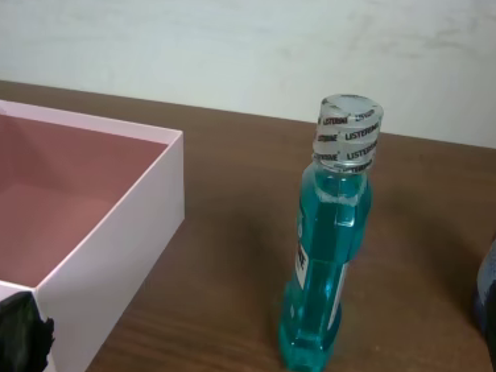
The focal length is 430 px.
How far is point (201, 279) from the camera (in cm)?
34.5
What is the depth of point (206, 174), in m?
0.487
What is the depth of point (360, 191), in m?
0.216
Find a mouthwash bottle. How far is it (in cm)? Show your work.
Pixel: (335, 197)
Endpoints: (298, 230), (361, 239)
Apparent span = sqrt((361 - 298)^2 + (239 - 230)^2) = 64 px
True span: about 3.3 cm
Depth = focal length * true span / apparent span = 430 * 3.3 / 64 = 22.2 cm
